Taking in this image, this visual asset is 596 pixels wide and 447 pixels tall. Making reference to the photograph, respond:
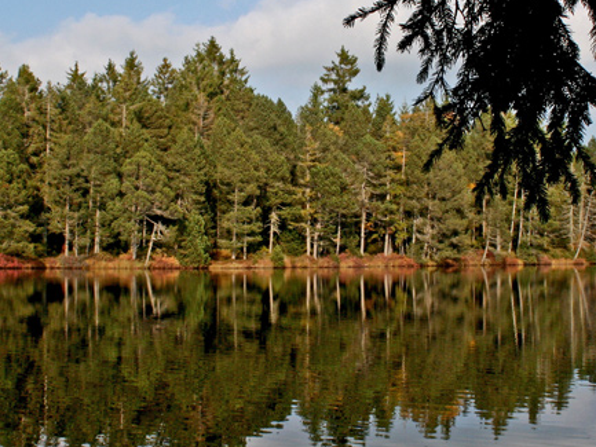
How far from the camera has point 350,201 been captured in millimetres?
62017

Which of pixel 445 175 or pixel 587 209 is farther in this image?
pixel 587 209

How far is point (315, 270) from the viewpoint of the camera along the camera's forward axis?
62152 mm

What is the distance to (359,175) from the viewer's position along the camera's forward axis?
6220cm

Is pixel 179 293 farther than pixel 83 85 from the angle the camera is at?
No

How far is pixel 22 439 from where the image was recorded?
11495mm

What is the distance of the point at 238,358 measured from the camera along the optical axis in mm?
18461

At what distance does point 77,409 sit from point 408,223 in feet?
170

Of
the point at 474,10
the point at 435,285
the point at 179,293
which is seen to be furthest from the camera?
the point at 435,285

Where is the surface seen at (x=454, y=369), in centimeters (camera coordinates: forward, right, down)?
(1703, 315, 292)

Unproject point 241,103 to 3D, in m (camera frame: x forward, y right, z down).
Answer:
(76.89, -5.03, -10.81)

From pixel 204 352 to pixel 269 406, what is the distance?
19.6ft

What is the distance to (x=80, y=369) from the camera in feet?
56.2

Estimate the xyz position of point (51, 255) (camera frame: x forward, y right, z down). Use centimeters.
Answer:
(6339, -1789, 227)

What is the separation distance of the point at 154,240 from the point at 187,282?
12617mm

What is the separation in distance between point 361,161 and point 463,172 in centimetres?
878

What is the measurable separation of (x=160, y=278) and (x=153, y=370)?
34.5 m

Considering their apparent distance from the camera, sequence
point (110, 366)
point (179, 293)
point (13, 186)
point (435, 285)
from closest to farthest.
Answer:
point (110, 366), point (179, 293), point (435, 285), point (13, 186)

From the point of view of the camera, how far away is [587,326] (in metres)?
25.0

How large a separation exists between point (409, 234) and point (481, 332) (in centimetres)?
4120

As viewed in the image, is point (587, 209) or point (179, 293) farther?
point (587, 209)

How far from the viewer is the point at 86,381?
1576 centimetres

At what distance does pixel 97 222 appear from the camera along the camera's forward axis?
193 ft
